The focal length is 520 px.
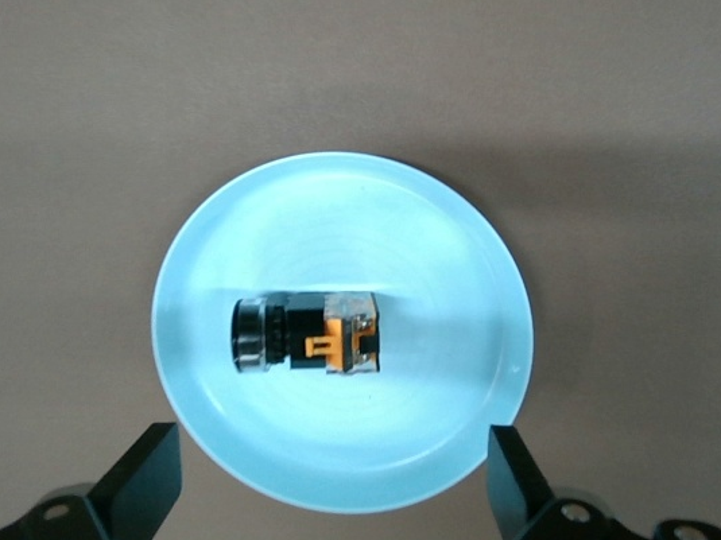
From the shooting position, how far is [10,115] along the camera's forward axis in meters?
0.262

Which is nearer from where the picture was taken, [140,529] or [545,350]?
[140,529]

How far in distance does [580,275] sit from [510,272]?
3.9cm

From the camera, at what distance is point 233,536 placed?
0.310m

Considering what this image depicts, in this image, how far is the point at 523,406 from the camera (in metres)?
0.271

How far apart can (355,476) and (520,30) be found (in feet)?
0.776

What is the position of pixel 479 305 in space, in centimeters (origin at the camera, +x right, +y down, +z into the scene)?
(5.8, 1.7, 25.4)

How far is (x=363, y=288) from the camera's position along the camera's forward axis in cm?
26.1

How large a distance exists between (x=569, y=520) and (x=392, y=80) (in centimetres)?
19.5

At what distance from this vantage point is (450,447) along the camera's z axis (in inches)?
10.67

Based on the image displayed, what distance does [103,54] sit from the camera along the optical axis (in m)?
0.249

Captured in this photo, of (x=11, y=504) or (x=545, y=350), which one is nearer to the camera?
(x=545, y=350)

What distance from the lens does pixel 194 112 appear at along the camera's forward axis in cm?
25.2

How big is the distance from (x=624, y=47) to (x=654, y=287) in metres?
0.112

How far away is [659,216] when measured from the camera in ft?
0.792

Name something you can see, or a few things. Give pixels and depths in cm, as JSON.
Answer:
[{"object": "switch", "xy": [306, 334], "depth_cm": 23.4}, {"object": "plate", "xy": [471, 265], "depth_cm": 24.9}]

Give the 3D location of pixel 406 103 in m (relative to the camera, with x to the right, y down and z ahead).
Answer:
(0.021, -0.078, 0.241)

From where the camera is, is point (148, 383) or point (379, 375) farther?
point (148, 383)
